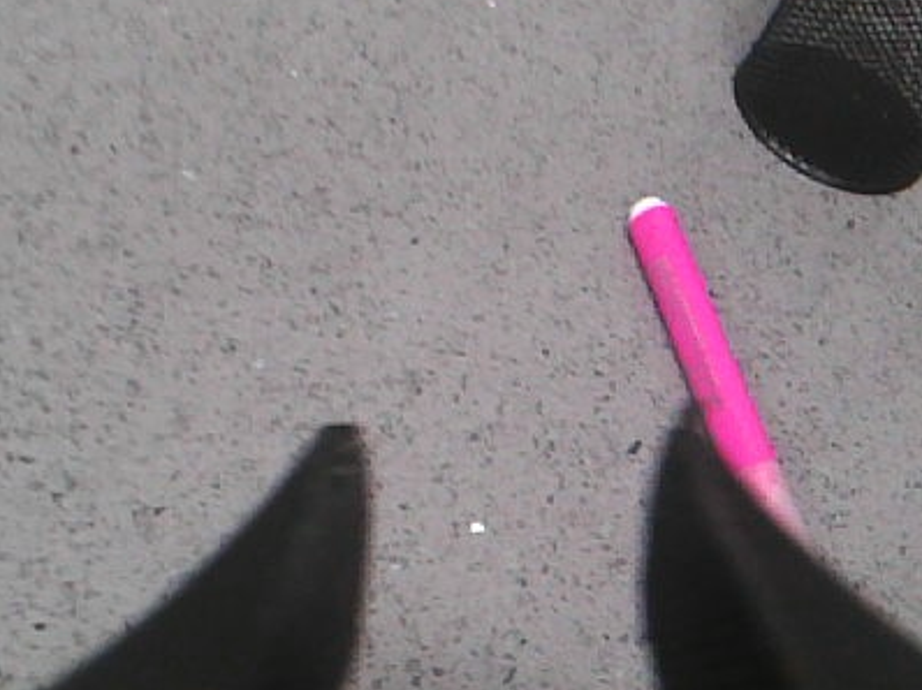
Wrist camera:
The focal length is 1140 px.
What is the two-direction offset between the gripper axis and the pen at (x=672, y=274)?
5.1 centimetres right; 7.7 centimetres down
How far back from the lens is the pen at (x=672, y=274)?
35.1 centimetres
